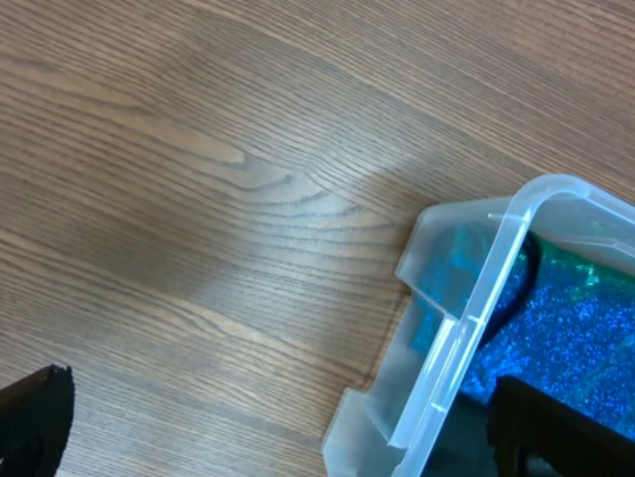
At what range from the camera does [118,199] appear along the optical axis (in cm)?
30.4

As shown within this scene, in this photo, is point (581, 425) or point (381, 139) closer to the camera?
point (581, 425)

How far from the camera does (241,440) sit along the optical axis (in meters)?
0.348

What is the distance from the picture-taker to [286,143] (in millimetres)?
329

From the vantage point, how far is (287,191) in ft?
1.095

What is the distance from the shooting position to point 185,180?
314 mm

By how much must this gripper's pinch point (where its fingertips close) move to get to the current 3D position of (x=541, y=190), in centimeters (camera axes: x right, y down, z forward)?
(12.3, -5.9, 13.4)

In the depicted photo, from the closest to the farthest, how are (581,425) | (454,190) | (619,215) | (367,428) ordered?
1. (581,425)
2. (619,215)
3. (367,428)
4. (454,190)

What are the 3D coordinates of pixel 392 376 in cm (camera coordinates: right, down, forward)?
(6.0, 11.3, 35.7)

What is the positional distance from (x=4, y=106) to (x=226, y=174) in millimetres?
161

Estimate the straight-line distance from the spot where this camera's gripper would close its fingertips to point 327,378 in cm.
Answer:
27.8

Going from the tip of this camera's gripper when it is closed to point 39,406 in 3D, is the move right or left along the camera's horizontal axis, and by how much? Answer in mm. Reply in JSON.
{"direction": "left", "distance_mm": 45}

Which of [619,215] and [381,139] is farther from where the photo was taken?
[381,139]

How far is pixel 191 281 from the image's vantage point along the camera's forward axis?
0.324m

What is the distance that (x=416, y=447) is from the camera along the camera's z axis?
0.761 ft

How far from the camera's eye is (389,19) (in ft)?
1.107

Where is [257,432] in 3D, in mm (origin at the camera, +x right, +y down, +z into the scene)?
(-50, 161, 351)

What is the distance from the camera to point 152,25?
297mm

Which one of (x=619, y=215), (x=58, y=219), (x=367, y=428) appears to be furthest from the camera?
(x=367, y=428)

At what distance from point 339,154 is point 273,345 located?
0.161m

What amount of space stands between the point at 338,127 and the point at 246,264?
0.128 m

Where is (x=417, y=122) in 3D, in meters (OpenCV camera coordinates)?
(0.079, -0.093, 0.353)

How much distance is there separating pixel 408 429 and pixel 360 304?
0.130 m

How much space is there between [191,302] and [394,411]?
0.175 meters

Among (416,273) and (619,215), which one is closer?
(619,215)

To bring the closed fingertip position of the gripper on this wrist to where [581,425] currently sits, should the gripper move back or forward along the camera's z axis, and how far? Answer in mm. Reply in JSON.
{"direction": "back", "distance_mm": 22}

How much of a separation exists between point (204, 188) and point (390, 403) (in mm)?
220
